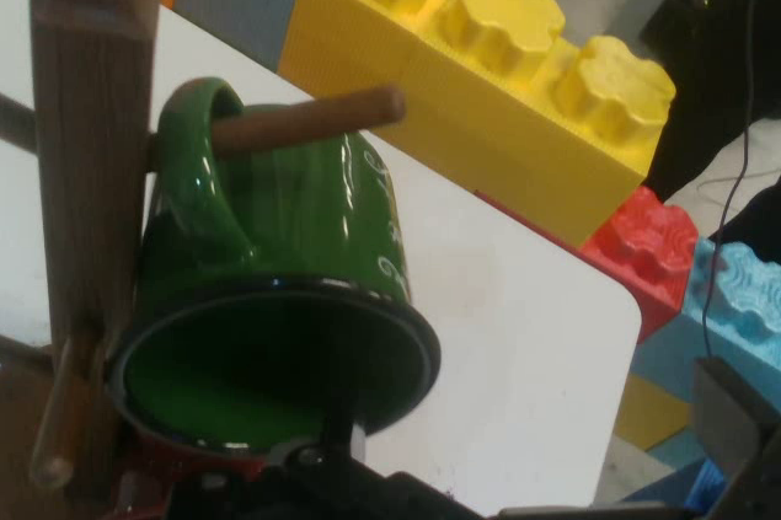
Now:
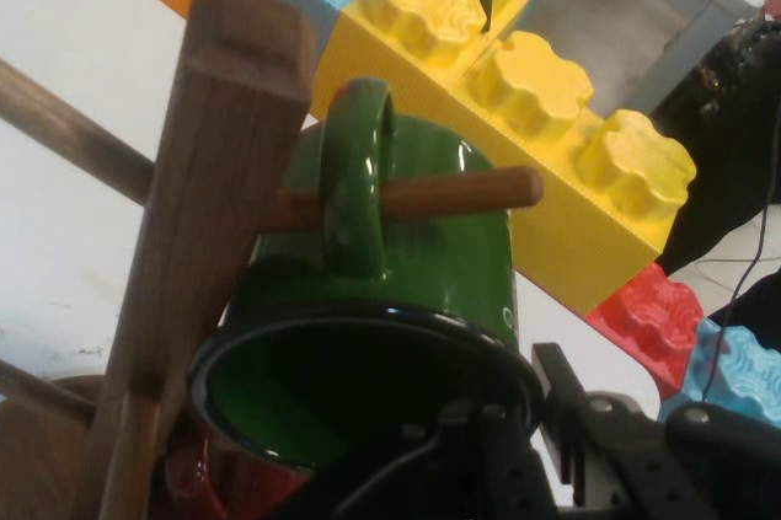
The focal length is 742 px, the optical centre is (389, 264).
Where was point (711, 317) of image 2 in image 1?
[710, 237]
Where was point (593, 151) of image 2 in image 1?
[570, 82]
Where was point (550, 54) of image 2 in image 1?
out of view
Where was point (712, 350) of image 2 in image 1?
[709, 269]
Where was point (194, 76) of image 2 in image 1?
[41, 28]
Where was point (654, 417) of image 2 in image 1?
[635, 333]
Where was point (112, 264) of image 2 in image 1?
hidden
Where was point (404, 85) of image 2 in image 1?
[374, 36]
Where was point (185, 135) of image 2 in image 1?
[48, 84]
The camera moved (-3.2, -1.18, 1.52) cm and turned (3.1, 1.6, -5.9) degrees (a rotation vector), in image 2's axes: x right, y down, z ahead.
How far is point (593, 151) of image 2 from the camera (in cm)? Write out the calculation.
Match in image 1: (570, 82)
Lens distortion: small
Corrected for the turn = (570, 82) rotated by (-3.1, -1.6, 5.9) degrees = (562, 143)
Shift in x = 562 - 593 = -31 px
Pixels from centre = 562 - 389 = 173 px
Depth = (focal length * move right - pixels from centre * move ahead) / shift = (742 * (-3.2) - 173 * 1.52) / (-31) = (-2374.4 - 262.96) / (-31) = -2637.36 / (-31) = 85.1 cm
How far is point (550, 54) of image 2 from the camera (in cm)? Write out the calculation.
Match in image 1: out of view, so can't triangulate
Depth ~ 87.1 cm
